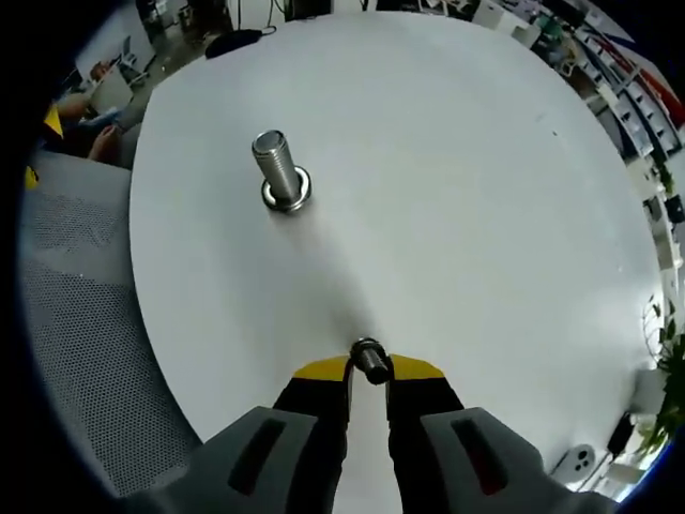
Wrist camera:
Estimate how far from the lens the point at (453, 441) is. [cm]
4.2 centimetres.
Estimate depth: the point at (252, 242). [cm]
15.2 centimetres.
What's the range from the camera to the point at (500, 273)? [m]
0.160 metres.
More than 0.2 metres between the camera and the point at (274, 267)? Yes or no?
No.
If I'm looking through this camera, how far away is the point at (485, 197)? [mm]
175 millimetres.
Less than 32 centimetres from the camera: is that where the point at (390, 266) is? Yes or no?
Yes.
